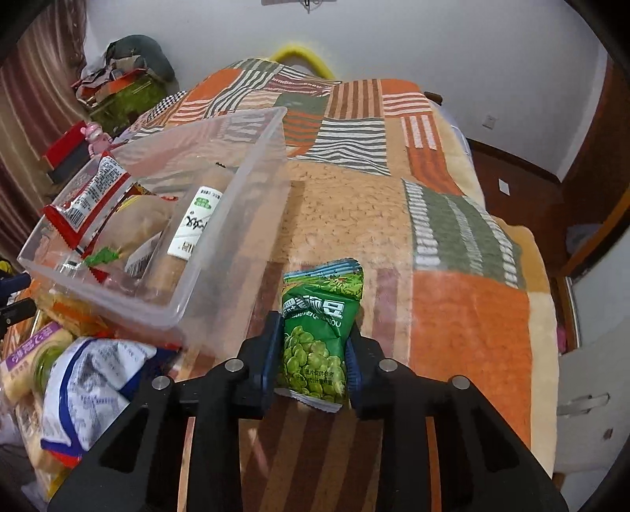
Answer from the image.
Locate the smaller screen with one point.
Smaller screen not visible.
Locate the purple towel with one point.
Not in the image.
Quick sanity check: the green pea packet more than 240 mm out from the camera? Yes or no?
No.
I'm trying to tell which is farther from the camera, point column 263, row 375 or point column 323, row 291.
Point column 323, row 291.
